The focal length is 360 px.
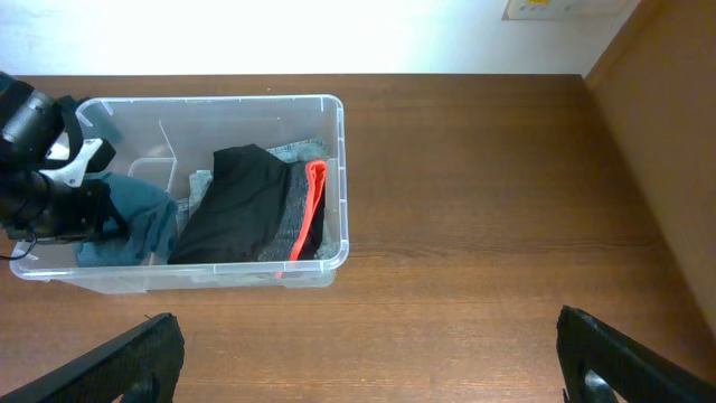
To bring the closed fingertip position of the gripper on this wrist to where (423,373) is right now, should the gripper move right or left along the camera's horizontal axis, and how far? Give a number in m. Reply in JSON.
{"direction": "right", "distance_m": 0.093}

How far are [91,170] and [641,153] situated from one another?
0.876 meters

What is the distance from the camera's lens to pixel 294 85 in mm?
758

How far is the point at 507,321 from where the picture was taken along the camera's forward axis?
1.725 feet

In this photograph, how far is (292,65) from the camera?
76.1cm

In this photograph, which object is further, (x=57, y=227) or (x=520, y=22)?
(x=520, y=22)

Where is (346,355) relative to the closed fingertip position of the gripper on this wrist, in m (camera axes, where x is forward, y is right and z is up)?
(0.402, -0.011, -0.178)

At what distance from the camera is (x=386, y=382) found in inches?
18.95

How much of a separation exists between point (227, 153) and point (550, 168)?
57.5cm

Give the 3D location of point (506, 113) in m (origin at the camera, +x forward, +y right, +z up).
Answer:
(0.736, 0.308, 0.176)

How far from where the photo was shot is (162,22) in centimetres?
66.9

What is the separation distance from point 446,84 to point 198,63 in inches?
20.57

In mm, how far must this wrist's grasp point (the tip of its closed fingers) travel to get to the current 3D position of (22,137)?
378

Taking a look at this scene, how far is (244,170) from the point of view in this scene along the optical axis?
0.559 meters

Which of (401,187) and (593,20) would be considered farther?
(593,20)

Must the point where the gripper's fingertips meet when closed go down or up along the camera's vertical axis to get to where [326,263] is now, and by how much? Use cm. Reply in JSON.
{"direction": "down", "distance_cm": 3.9}

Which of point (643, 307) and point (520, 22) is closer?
point (643, 307)

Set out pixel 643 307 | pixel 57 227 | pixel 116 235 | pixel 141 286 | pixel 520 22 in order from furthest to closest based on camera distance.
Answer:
pixel 520 22 → pixel 643 307 → pixel 141 286 → pixel 116 235 → pixel 57 227

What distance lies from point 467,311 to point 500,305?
2.09 inches

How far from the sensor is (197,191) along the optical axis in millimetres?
582

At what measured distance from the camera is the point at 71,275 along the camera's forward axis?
40.8 cm

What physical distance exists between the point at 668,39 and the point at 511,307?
535 mm

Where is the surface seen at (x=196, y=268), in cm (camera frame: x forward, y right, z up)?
(41.4, -18.1, -7.8)

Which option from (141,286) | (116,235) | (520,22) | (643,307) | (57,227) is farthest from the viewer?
(520,22)

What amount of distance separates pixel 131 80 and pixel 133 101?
27.9 centimetres

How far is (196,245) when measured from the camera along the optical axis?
472mm

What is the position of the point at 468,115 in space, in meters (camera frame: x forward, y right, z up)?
(0.729, 0.228, 0.169)
